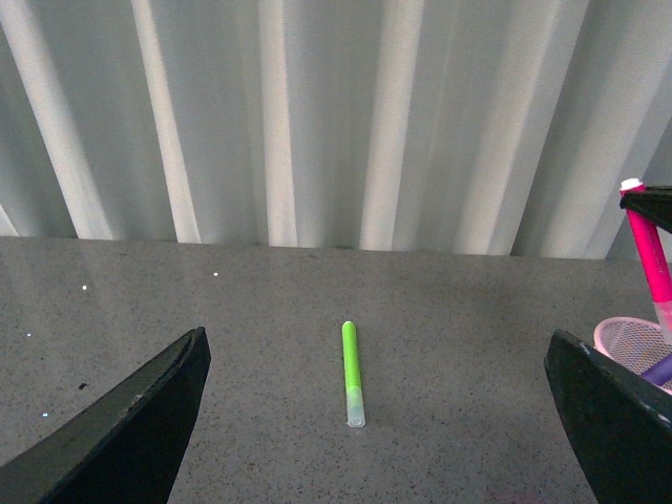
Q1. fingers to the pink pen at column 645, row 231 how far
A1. It measures 28.5 cm.

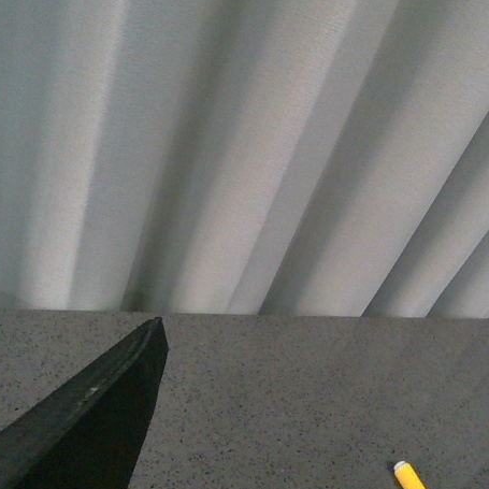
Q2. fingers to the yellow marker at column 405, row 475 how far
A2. It measures 34.3 cm.

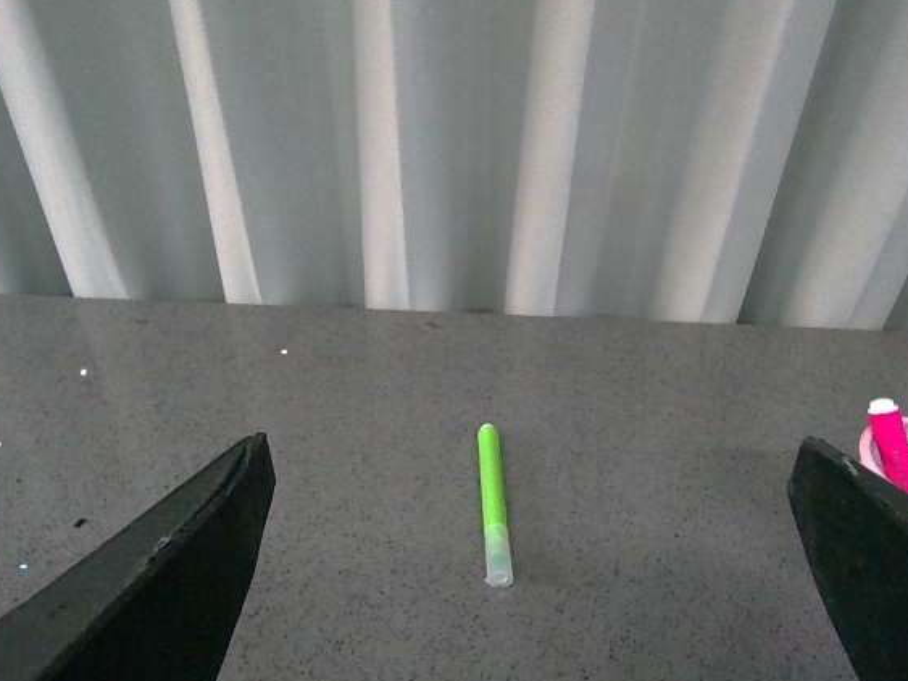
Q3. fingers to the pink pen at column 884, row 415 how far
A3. It measures 36.2 cm.

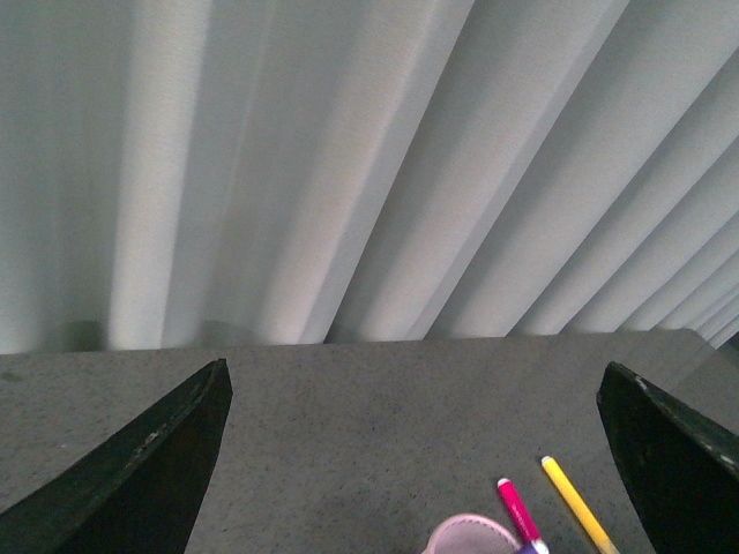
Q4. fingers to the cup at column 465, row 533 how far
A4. It measures 31.4 cm.

